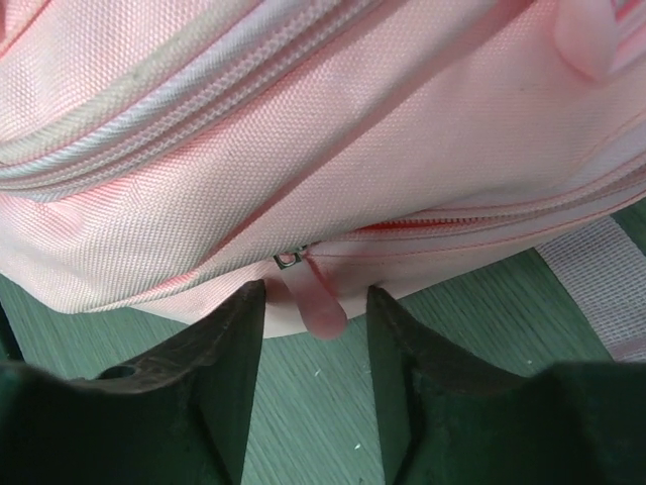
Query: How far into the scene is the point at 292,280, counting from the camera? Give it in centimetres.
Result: 13.5
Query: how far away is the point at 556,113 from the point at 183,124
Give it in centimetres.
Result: 7.6
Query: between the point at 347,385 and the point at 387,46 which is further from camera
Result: point at 347,385
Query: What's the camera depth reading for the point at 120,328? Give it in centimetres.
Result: 23.9
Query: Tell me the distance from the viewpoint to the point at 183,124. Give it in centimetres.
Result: 7.7
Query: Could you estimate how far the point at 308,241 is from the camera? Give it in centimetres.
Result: 10.1
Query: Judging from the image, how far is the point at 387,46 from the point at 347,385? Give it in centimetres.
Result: 14.6
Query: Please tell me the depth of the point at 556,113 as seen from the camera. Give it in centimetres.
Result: 9.2
